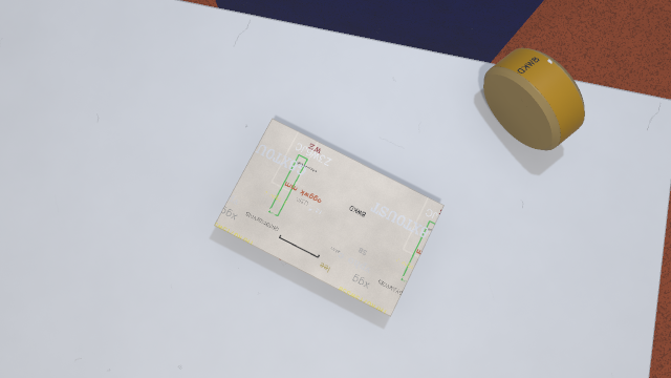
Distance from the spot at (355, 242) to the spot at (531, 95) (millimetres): 180 mm
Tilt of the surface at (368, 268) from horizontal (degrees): 0 deg
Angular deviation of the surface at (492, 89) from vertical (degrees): 0 deg
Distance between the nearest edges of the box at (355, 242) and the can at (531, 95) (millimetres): 93 mm
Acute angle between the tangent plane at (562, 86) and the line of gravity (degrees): 82 deg
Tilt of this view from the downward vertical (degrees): 8 deg
